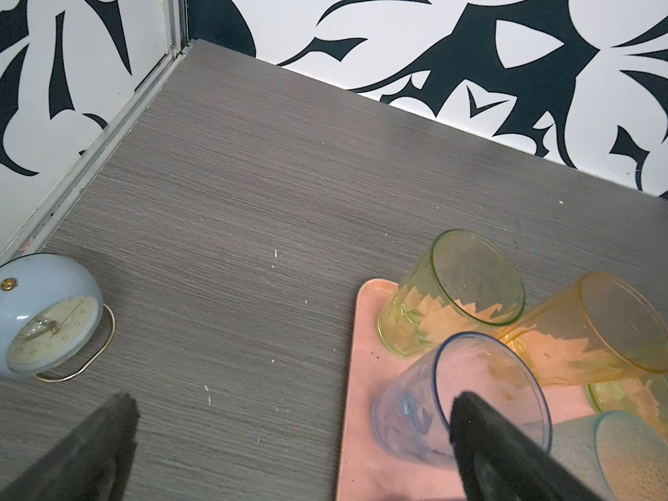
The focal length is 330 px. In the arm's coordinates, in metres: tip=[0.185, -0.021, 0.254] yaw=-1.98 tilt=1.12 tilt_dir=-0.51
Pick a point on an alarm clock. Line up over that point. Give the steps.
Alarm clock: at (35, 306)
Spot straight below the gripper: (228, 466)
Offset right in the picture ≈ -0.155 m
Offset up in the picture ≈ 0.086 m
Picture right, in the arm's axes = (cos(yaw), sin(yaw)) = (cos(-1.98), sin(-1.98)) = (-0.398, -0.917)
Picture up, in the arm's axes = (-sin(yaw), cos(yaw)) = (0.917, -0.398)
Move = offset right * picture right + offset up * picture up = -0.155 * (-0.398, -0.917) + 0.086 * (0.917, -0.398) = (0.141, 0.108) m
New position = tip + move = (0.185, -0.021) + (0.141, 0.108) = (0.326, 0.087) m
Distance to move = sqrt(0.141^2 + 0.108^2) = 0.178 m
Lined up before moving (within 0.02 m)? 0.178 >= 0.02, so no
